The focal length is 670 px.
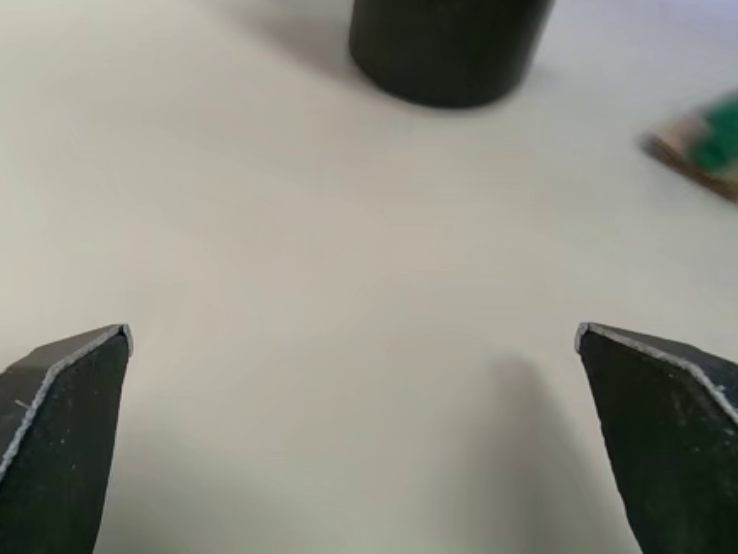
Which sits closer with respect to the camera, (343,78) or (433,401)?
(433,401)

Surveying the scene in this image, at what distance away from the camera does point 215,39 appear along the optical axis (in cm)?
17.4

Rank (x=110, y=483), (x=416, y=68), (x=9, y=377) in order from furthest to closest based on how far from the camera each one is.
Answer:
1. (x=416, y=68)
2. (x=110, y=483)
3. (x=9, y=377)

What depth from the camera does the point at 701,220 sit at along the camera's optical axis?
15.6cm

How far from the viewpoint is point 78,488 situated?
0.073 m

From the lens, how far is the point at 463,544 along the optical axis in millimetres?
98

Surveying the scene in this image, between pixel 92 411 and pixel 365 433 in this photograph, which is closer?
pixel 92 411

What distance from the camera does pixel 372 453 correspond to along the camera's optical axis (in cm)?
10.5

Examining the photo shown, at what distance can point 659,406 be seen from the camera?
0.269ft

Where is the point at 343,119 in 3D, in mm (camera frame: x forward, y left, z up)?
(161, 6, 38)

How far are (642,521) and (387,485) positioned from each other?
3.6cm

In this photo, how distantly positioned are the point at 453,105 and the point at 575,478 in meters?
0.096

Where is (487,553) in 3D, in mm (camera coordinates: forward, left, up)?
(97, -17, -40)

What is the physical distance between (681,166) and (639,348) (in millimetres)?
95

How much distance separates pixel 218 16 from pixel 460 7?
0.238ft

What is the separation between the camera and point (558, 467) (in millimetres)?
107

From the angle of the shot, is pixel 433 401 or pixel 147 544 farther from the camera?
pixel 433 401

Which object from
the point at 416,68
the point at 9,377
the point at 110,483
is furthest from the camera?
the point at 416,68

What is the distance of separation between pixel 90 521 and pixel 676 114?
0.170 metres

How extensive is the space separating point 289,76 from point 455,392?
0.313ft

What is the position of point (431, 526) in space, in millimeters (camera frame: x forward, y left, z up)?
(99, -9, -37)

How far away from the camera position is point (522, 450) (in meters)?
0.108

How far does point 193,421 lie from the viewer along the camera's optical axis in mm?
103
